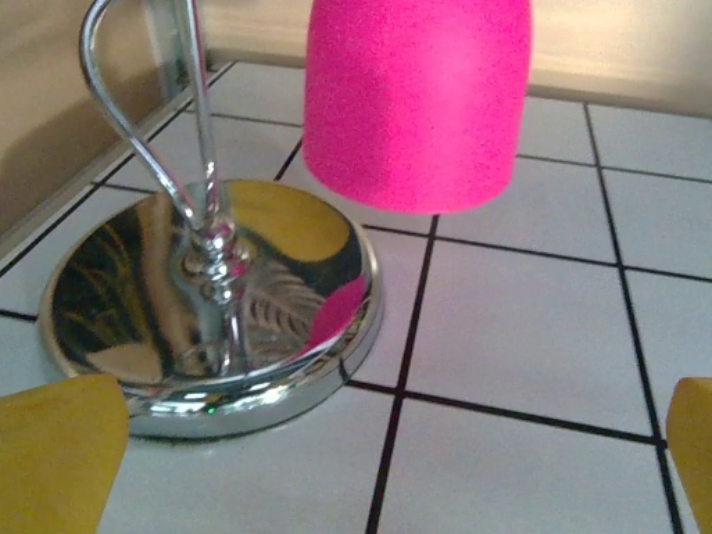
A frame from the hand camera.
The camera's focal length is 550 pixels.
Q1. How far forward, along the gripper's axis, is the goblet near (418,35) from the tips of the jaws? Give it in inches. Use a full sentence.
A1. The gripper's remaining advance to be level with the goblet near (418,35) is 3.7 inches.

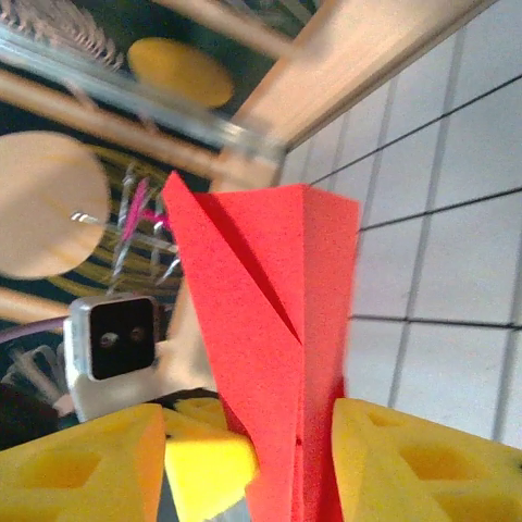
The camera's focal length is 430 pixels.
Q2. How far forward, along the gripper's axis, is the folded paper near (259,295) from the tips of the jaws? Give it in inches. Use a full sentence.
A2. The gripper's remaining advance to be level with the folded paper near (259,295) is 3.0 inches.

